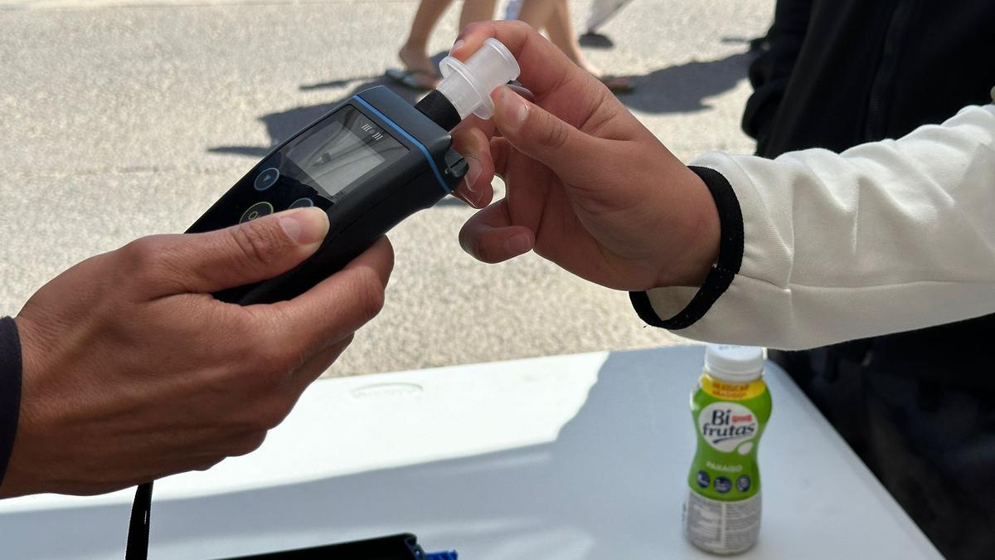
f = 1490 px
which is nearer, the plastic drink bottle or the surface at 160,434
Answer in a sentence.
Looking at the plastic drink bottle and the surface at 160,434, the camera sits closer to the surface at 160,434.
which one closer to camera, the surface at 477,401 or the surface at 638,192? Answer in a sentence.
In this photo, of the surface at 477,401 and the surface at 638,192, the one closer to the camera is the surface at 638,192.
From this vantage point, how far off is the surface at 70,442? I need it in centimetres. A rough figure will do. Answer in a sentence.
Seen from the camera, the surface at 70,442 lies at a depth of 79 cm.
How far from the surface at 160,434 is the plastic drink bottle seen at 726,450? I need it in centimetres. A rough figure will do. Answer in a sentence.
A straight line from the plastic drink bottle seen at 726,450 to the surface at 160,434 would be 36 cm long.
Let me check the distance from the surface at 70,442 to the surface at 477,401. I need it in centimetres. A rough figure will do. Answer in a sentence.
The distance from the surface at 70,442 to the surface at 477,401 is 40 cm.
